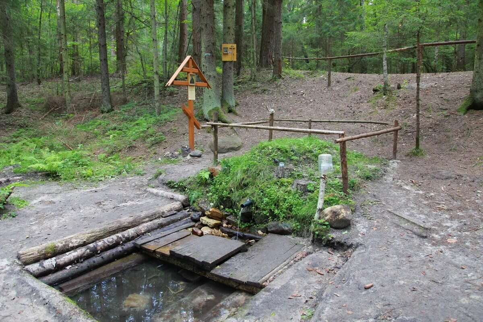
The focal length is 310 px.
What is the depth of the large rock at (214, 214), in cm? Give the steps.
Endpoints: (205, 211), (222, 218)
Actual span ≈ 39.9 cm
Apparent span = √((222 − 205)² + (218 − 211)²) = 18 px
Distance = focal length × actual span ÷ apparent span = 310 × 39.9 ÷ 18 = 687.2 cm
